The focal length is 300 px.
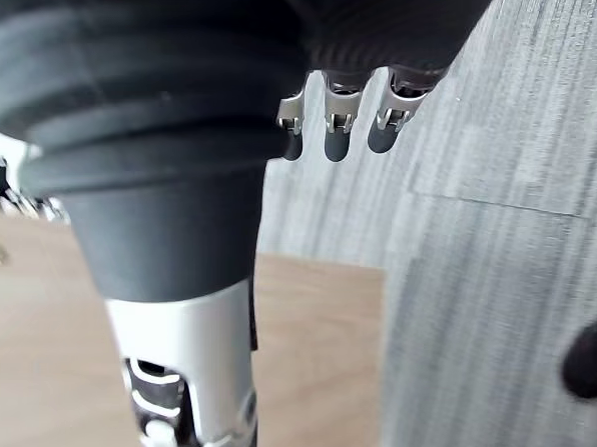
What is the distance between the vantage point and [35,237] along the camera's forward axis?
0.817 feet

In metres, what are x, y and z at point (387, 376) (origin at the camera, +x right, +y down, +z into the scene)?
(0.189, 0.328, 0.644)

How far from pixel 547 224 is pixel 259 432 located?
56.2 centimetres

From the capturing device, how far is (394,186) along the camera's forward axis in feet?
2.31

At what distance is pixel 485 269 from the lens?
1.850 feet

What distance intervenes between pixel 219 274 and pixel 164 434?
4.0 centimetres

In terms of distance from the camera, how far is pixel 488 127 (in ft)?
1.97

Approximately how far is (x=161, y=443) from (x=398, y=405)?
0.68 meters

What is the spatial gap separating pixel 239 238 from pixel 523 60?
73.7cm

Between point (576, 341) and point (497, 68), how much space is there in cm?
50.2

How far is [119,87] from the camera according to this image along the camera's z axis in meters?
0.04

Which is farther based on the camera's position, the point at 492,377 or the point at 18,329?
the point at 492,377

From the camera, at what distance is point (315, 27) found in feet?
0.21

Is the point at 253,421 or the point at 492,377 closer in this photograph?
the point at 253,421

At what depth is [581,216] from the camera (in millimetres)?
492

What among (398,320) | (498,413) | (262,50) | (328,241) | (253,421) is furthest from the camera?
(328,241)

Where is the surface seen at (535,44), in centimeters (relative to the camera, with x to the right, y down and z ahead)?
(43.4, -32.9, 56.7)

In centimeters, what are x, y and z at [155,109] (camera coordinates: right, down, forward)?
(-2.2, -1.8, 4.6)

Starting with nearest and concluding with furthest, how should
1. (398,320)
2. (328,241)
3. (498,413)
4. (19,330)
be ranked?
1. (19,330)
2. (498,413)
3. (398,320)
4. (328,241)

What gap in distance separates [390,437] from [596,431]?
0.34m

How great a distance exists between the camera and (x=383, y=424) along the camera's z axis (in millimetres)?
633

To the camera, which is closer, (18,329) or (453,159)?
(18,329)

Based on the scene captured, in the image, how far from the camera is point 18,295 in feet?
0.78
